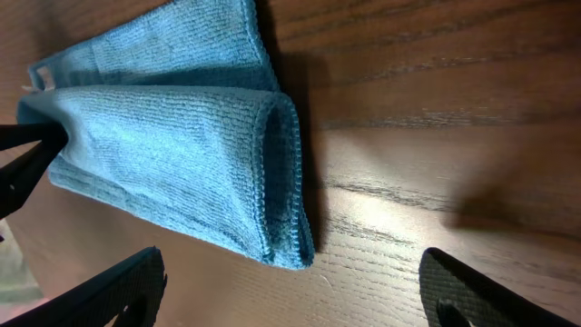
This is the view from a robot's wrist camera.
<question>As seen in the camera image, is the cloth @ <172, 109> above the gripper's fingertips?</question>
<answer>Yes.</answer>
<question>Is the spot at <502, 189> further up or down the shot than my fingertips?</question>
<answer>In the shot, the spot at <502, 189> appears further up.</answer>
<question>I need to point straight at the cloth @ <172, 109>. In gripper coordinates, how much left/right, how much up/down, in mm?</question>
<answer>In the gripper frame, pointing the fingers straight at the cloth @ <172, 109> calls for a shift of 52 mm left and 38 mm up.</answer>
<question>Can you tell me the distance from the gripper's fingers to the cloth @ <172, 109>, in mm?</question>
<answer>The gap is 86 mm.</answer>
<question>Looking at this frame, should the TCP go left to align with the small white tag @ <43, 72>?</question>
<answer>Yes</answer>
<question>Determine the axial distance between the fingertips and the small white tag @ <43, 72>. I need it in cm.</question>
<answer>The small white tag @ <43, 72> is 19.4 cm ahead.</answer>
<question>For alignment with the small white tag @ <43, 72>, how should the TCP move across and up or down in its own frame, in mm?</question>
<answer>In the gripper frame, pointing the fingers straight at the small white tag @ <43, 72> calls for a shift of 218 mm left and 36 mm up.</answer>
